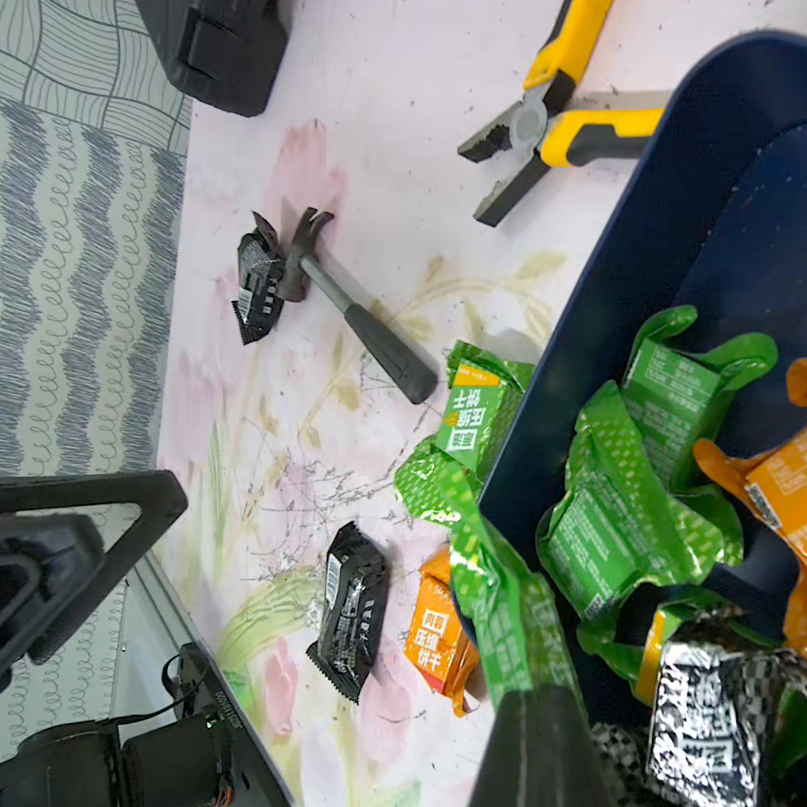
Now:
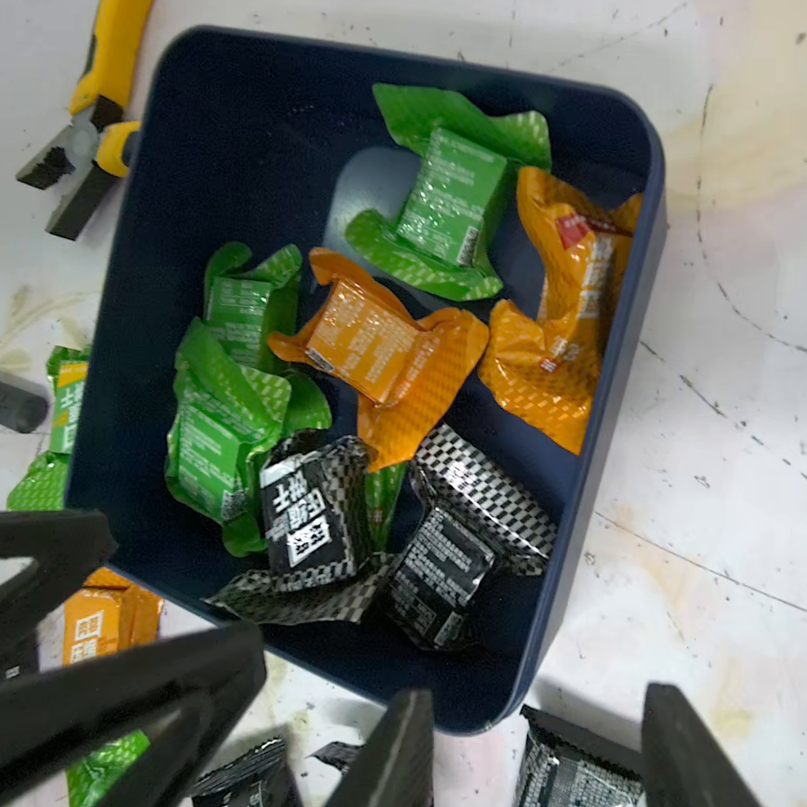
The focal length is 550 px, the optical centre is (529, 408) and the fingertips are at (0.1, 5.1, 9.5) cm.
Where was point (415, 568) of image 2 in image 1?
out of view
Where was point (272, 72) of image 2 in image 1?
out of view
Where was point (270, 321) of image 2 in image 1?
[703, 422]
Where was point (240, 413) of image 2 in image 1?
[641, 526]
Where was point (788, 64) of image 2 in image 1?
out of view
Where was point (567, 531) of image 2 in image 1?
out of view
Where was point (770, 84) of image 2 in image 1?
out of view
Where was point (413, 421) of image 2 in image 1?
out of view
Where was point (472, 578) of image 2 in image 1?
out of view
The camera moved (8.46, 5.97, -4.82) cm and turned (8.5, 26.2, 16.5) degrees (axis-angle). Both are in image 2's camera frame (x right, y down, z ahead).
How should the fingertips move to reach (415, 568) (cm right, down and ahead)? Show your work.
Same point in image 1: out of view, so can't triangulate
Depth: about 20.8 cm
Right of the camera: about -4.3 cm
Down from the camera: about 5.7 cm
From the fingertips = (right, down, depth) - fingertips = (-4.3, 5.7, 20.8) - (0.1, 5.1, 9.5) = (-4.4, 0.6, 11.3) cm
Is that point where the fingertips would close? no
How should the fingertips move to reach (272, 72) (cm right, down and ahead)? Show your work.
Same point in image 1: out of view, so can't triangulate
Depth: about 21.1 cm
Right of the camera: about -9.9 cm
Down from the camera: about -12.0 cm
From the fingertips = (right, down, depth) - fingertips = (-9.9, -12.0, 21.1) - (0.1, 5.1, 9.5) = (-10.0, -17.1, 11.6) cm
Is that point where the fingertips would close? no
